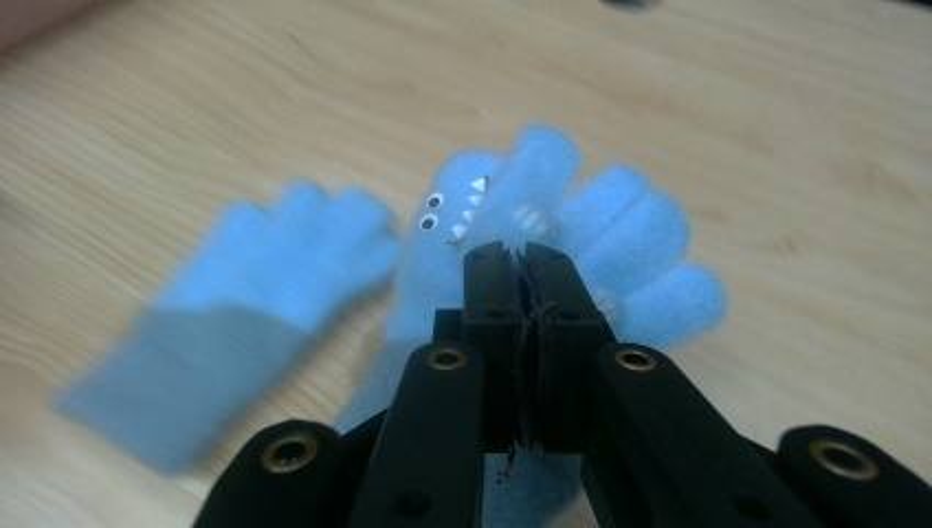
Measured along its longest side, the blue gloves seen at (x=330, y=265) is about 12.8 centimetres.
